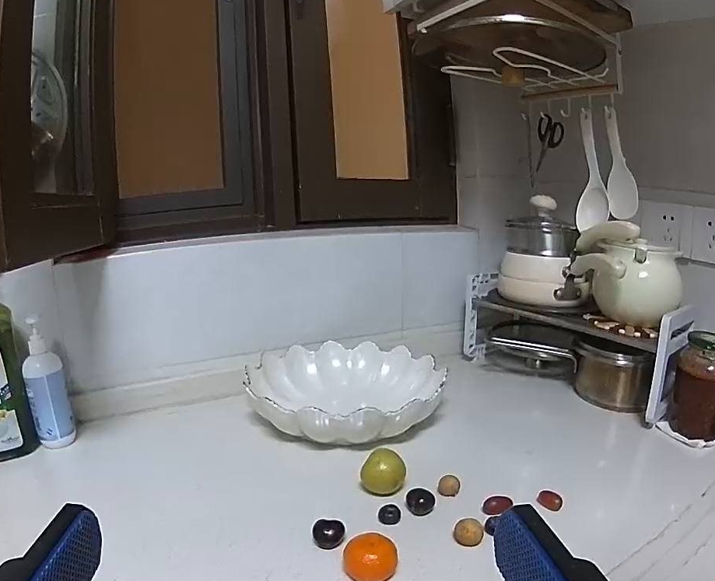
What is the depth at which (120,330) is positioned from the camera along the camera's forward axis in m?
0.65

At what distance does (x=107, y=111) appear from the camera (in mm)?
708

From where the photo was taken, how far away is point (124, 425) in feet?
2.02

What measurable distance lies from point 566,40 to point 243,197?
61.7cm

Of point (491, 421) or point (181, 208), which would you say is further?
point (181, 208)

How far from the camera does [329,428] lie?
529mm

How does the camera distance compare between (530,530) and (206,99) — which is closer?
(530,530)

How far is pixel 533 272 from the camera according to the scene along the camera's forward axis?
764 mm

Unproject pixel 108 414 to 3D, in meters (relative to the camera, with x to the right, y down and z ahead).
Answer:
(-0.379, 0.181, 0.643)

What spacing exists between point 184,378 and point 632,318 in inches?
27.32

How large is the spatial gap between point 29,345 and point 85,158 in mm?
267

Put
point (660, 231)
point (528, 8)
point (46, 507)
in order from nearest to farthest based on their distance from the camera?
point (46, 507)
point (528, 8)
point (660, 231)

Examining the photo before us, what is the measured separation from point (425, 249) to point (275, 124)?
349 mm

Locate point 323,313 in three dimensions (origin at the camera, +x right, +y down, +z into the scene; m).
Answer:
(-0.057, 0.038, 0.805)

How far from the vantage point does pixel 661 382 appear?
1.856 feet

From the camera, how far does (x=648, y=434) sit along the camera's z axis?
57.7 centimetres

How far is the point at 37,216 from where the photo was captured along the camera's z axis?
1.338 ft
